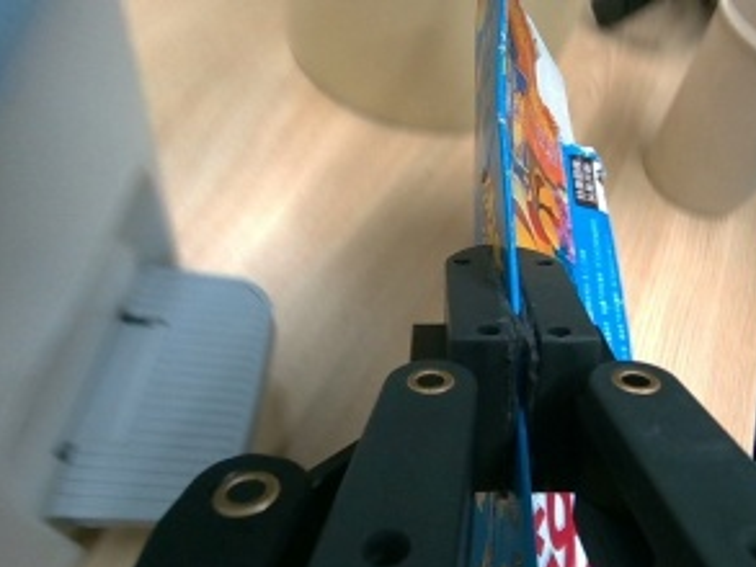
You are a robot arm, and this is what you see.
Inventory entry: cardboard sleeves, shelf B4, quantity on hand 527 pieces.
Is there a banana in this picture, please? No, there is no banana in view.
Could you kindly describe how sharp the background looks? Somewhat blurry and soft
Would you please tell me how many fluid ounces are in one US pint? There are 16 US fluid ounces in one US pint.
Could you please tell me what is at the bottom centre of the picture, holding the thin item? A black robotic gripper
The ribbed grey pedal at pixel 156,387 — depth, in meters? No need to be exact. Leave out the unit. 0.14
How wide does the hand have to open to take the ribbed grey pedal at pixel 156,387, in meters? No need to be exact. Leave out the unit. 0.04
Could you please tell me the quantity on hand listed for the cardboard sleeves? 527 pieces
